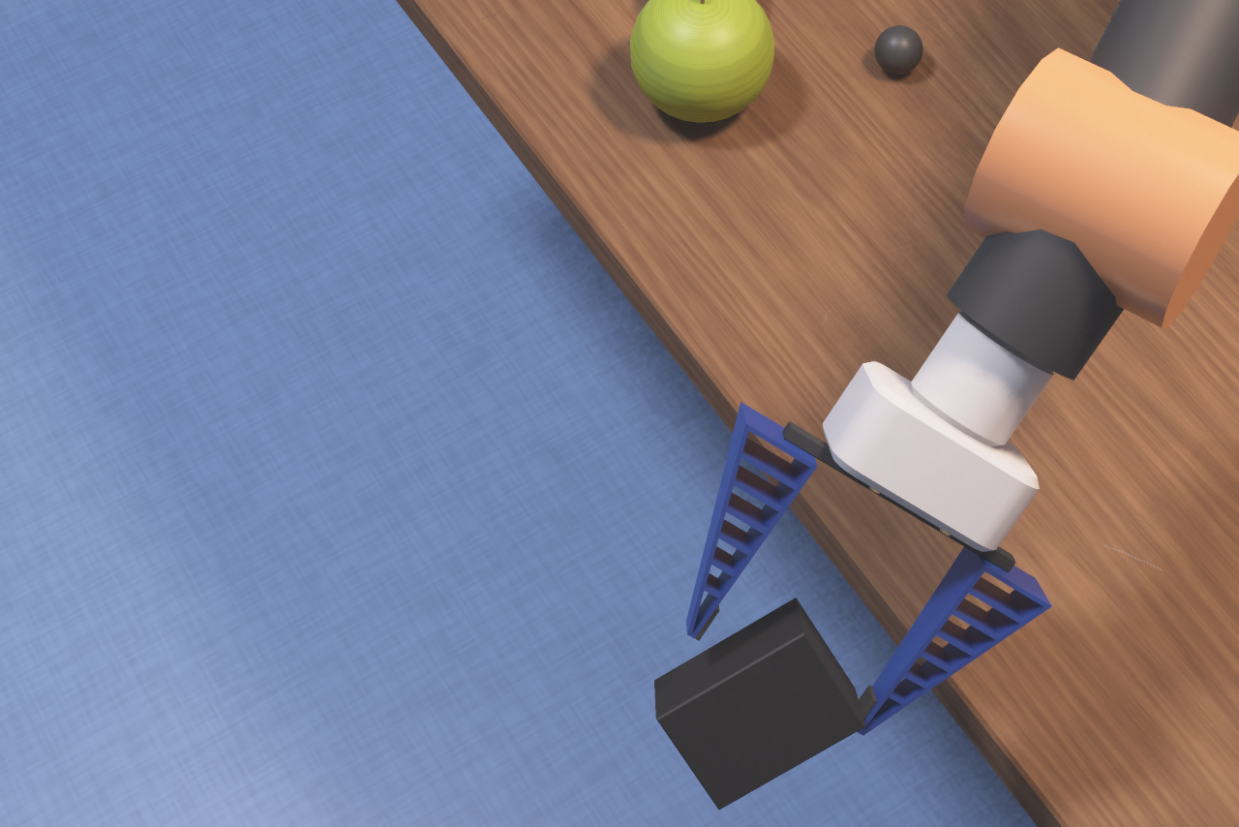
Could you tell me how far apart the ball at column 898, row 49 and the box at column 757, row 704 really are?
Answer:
Around 446 mm.
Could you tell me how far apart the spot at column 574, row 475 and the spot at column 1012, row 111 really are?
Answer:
Around 1024 mm.
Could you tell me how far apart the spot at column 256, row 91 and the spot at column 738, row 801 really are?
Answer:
Around 904 mm.
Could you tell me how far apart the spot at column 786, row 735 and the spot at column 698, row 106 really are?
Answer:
Around 394 mm.
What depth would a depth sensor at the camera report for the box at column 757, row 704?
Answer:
Looks like 787 mm.
